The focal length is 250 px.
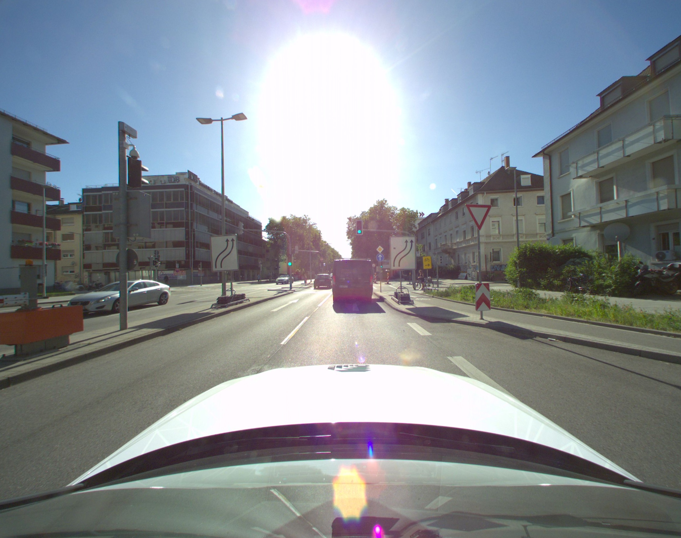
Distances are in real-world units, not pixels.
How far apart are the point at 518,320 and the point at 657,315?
12.5ft

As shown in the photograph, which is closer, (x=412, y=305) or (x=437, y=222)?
(x=412, y=305)

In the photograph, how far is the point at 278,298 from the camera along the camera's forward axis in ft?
49.1

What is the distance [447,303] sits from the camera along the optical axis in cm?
1162

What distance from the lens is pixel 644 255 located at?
14.8 m

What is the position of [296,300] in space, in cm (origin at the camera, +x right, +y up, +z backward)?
(-263, -177, -1372)

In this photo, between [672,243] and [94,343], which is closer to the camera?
[94,343]

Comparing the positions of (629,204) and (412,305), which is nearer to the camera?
(412,305)

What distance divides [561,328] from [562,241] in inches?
758

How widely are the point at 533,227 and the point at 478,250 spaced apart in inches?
279

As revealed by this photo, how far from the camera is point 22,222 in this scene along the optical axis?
20996mm

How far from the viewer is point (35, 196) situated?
73.0 feet

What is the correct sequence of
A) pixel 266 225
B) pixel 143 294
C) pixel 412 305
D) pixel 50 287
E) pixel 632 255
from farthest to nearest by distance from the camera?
pixel 266 225, pixel 50 287, pixel 632 255, pixel 143 294, pixel 412 305

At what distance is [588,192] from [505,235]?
15.5 m

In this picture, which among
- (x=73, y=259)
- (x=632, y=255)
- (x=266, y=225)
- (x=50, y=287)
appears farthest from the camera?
(x=266, y=225)

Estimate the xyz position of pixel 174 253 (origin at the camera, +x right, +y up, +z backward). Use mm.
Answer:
(-28384, 2255, -42308)

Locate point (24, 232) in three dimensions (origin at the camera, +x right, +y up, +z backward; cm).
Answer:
(-2799, 297, -2222)

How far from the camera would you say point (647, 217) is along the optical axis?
1460cm

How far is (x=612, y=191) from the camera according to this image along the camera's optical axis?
16.6 m

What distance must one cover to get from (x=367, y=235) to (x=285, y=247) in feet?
74.7

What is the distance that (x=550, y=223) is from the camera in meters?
21.6

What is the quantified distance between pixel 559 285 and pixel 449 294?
644cm

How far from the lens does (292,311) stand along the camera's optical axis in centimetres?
970
